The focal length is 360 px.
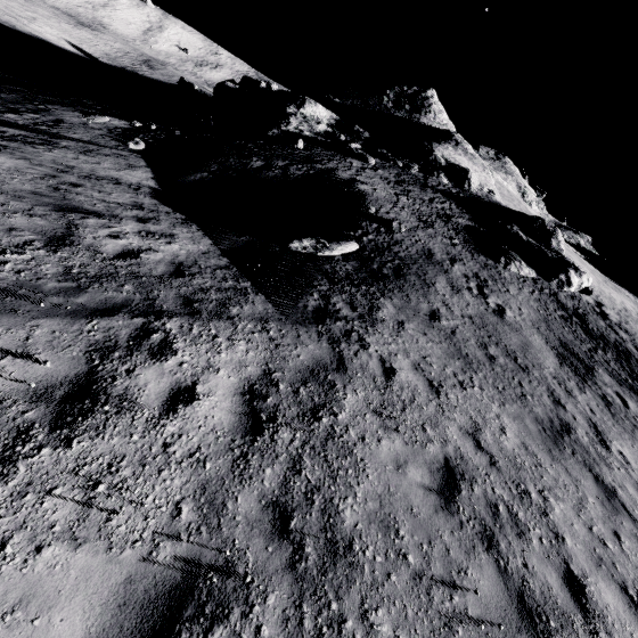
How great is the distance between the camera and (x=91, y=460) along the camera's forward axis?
3.82 m

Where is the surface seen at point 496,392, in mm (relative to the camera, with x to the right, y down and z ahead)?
(4166, 1720, 8544)

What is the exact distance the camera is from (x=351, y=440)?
5.43 m

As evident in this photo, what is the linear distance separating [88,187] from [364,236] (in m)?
9.29

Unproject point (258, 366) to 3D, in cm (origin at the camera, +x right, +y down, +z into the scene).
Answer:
(-100, 77, 600)

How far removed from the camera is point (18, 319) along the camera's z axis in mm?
4668

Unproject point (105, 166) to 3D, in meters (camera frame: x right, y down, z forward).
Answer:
(-7.52, -5.37, 12.87)

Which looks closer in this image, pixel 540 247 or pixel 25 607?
pixel 25 607

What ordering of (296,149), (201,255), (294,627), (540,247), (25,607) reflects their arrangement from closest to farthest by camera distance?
(25,607) → (294,627) → (201,255) → (540,247) → (296,149)

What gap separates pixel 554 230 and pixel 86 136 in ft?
91.4

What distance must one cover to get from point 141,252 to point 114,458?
5196mm

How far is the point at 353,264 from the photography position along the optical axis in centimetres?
1207

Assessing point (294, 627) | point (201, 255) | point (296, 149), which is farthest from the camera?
point (296, 149)

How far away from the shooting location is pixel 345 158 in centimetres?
2478

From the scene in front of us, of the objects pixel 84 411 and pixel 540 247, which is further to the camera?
pixel 540 247

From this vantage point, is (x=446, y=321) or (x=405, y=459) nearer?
(x=405, y=459)

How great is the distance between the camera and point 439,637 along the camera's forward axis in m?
3.72

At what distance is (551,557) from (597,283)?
84.2 ft

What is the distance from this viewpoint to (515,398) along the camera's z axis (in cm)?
866

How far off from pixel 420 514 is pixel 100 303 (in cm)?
556

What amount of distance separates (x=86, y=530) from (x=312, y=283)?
7138 mm

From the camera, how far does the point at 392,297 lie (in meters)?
10.9

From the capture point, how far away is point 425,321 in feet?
33.8
